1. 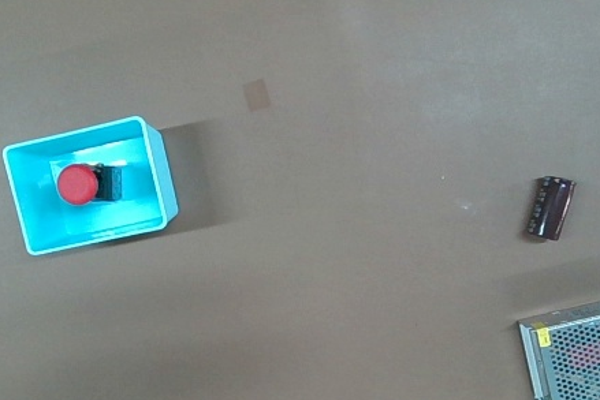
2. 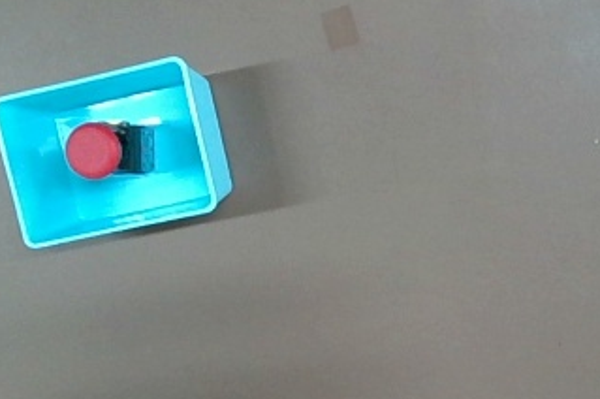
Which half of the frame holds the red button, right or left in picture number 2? left
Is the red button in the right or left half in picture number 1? left
